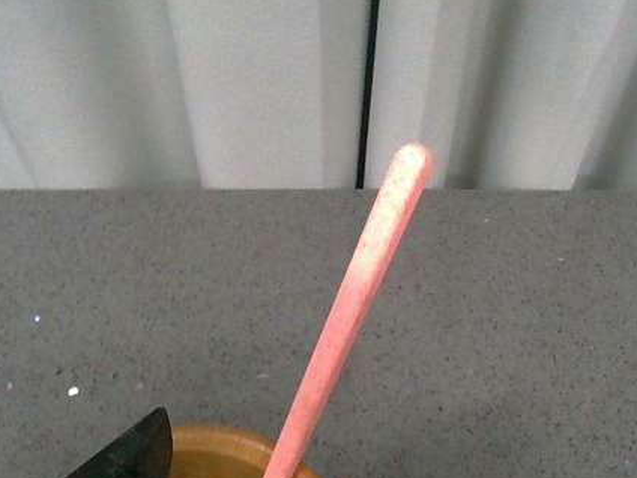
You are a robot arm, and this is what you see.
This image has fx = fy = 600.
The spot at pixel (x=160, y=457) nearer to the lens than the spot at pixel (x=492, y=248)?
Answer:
Yes.
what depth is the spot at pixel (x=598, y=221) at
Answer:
~44.2 cm.
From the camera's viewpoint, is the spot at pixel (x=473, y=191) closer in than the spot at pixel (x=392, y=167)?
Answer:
No.
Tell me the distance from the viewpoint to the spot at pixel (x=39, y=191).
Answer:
~46.2 cm.
